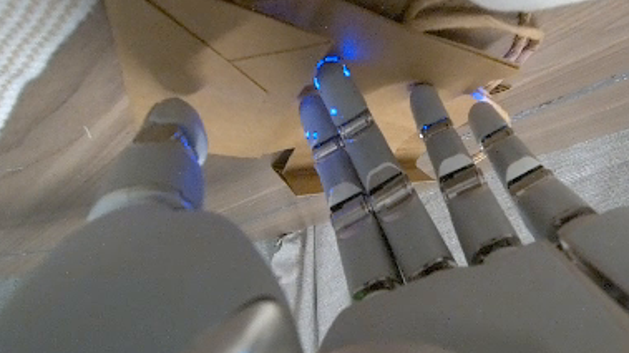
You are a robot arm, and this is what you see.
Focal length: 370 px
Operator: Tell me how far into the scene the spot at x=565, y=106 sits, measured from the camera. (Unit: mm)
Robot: Around 278 millimetres.
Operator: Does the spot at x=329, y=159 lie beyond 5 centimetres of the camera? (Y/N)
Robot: Y.
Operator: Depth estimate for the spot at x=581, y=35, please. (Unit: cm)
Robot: I'd estimate 16.3 centimetres.
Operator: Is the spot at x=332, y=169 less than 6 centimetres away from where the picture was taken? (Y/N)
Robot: N.
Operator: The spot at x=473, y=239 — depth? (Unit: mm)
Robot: 97 millimetres from the camera.
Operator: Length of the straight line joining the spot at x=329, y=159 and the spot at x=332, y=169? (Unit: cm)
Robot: About 0.4 centimetres apart.
